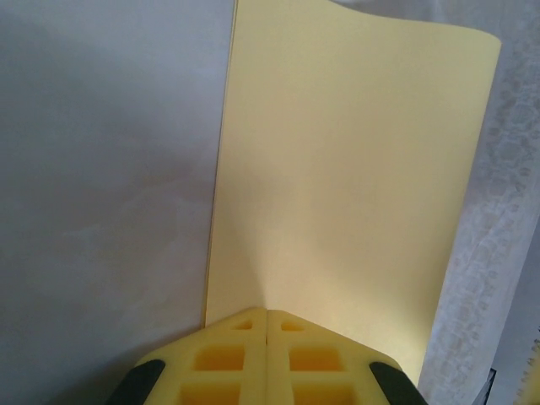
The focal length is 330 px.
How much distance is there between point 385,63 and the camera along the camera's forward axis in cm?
10.5

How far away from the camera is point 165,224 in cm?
6.7

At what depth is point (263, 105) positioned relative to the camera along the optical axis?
2.99 inches

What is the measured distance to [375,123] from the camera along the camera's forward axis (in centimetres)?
10.9

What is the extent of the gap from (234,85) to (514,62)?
218 mm

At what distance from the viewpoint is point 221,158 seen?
7.2cm

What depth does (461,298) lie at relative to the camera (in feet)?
0.86

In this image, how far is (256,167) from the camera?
79mm

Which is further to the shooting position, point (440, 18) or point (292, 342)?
point (440, 18)

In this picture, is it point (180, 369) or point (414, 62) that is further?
point (414, 62)

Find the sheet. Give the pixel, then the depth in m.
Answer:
[337,169], 0.101 m

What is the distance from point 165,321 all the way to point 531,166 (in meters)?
0.40

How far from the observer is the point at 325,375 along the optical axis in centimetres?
6.0

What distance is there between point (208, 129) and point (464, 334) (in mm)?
339

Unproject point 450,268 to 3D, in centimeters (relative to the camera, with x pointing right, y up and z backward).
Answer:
(12.4, -4.2, -21.9)

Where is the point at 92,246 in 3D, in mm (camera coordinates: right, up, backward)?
(-30, -7, -58)

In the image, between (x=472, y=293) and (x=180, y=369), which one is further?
(x=472, y=293)

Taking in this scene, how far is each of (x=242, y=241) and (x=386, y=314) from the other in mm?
108
